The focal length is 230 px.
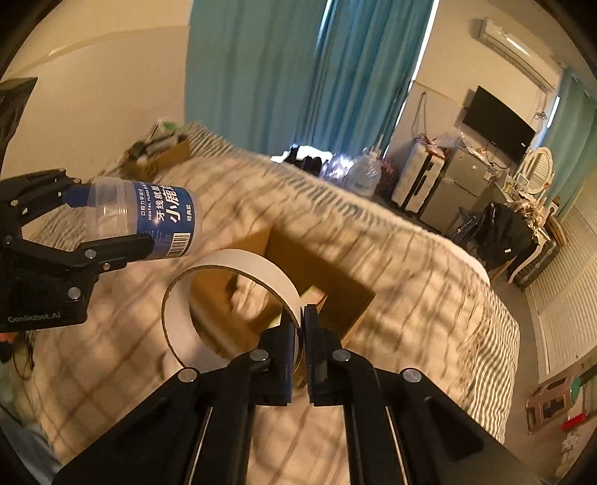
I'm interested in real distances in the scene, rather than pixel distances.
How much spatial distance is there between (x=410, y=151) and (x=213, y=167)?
2047 mm

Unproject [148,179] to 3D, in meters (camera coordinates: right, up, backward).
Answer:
(-0.479, 0.227, -0.596)

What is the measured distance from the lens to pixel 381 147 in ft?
6.751

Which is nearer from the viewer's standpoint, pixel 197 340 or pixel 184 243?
pixel 197 340

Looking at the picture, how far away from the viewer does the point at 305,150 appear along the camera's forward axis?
2.272 metres

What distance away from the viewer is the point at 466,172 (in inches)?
57.31

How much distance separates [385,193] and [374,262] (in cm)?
178.3

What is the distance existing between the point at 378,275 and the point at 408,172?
161.1cm

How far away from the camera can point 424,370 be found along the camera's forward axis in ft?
0.918

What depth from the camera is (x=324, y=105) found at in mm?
2015

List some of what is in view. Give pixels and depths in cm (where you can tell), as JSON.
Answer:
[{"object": "open cardboard box", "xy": [317, 269], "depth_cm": 38.5}, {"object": "white tape ring", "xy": [231, 295]}]

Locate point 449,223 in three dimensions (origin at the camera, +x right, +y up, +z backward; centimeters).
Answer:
(138.4, 24.4, -176.7)

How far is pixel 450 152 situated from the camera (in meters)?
1.508

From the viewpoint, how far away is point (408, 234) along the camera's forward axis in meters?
0.468

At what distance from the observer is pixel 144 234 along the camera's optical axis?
0.121 m

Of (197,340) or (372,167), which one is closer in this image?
(197,340)

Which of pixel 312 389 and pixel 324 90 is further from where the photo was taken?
pixel 324 90

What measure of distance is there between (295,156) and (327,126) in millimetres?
529
